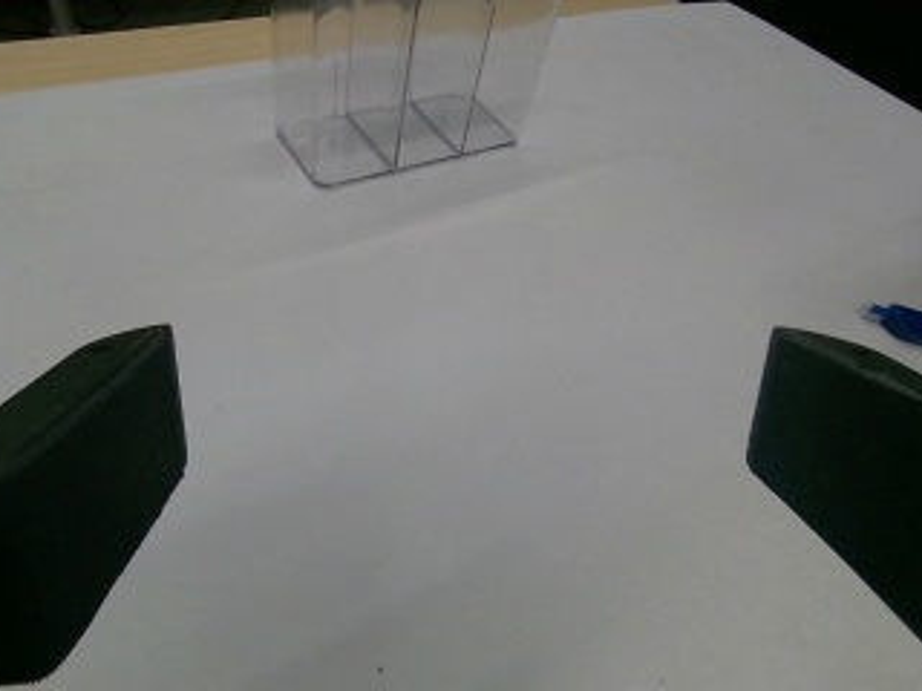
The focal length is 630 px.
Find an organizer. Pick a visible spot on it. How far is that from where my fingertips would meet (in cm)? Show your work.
Where the fingertips would meet: pixel (482, 356), depth ≈ 11.2 cm
Organizer: pixel (401, 73), depth ≈ 28.3 cm
Forward = object depth - fingertip depth = 28.3 - 11.2 = 17.1 cm
Right of the fingertips ≈ -2.1 cm
Down from the fingertips ≈ -12.6 cm
Distance = sqrt(forward^2 + right^2 + down^2) = sqrt(17.1^2 + (-2.1)^2 + (-12.6)^2) = 21.3 cm
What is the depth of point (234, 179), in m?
0.305
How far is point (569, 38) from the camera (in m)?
0.458
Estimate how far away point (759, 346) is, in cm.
28.4
